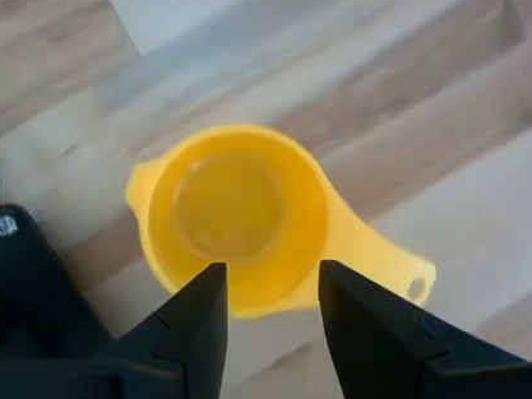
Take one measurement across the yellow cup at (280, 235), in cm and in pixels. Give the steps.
Actual span ≈ 7.4 cm
Opposite edges: (272, 130), (286, 309)
Apparent span = √((286 - 272)² + (309 - 130)²) = 180 px
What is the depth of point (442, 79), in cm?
21.7
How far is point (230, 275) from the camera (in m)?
0.205
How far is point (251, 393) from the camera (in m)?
0.234
